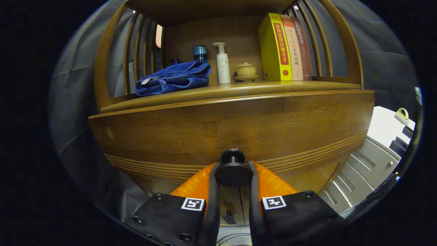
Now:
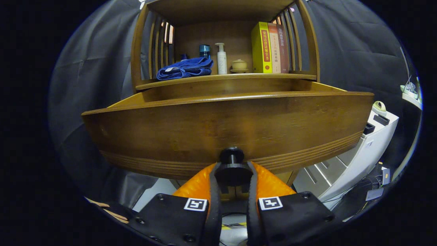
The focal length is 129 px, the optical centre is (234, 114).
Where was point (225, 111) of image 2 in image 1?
moved
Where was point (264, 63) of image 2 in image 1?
[282, 66]
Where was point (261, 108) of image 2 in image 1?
moved
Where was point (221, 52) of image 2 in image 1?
[221, 54]
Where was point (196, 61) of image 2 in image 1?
[185, 67]
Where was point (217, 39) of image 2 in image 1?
[215, 38]
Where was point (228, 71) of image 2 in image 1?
[232, 79]
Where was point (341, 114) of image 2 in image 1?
moved
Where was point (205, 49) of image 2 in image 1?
[201, 51]
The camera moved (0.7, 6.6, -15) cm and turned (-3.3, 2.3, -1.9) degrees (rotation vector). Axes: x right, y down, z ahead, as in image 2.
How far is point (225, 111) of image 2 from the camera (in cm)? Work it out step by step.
In image 1: it moved, so can't triangulate
Depth by eye ~ 12.7 cm
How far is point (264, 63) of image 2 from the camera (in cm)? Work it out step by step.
In image 1: (282, 66)
Lens distortion: too large to triangulate
Depth by eye ~ 48.5 cm
